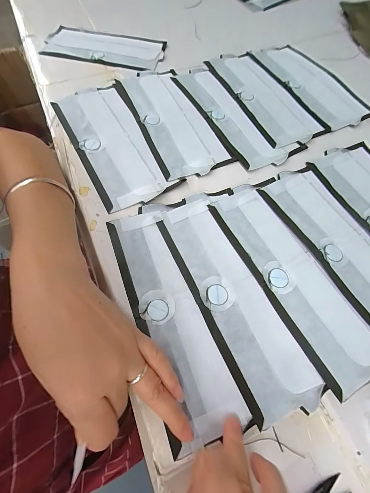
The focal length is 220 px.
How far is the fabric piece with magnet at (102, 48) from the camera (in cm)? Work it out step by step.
Opposite edges: (44, 40), (163, 57)
Actual span ≈ 25.2 cm
Span in pixels = √((163 − 44)² + (57 − 40)²) = 120 px
Distance = focal length × actual span ÷ span in pixels = 220 × 25.2 ÷ 120 = 46.2 cm
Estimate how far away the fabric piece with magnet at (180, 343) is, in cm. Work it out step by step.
Opposite edges: (123, 218), (221, 433)
Actual span ≈ 24.1 cm
Span in pixels = √((221 − 123)² + (433 − 218)²) = 236 px
Distance = focal length × actual span ÷ span in pixels = 220 × 24.1 ÷ 236 = 22.5 cm
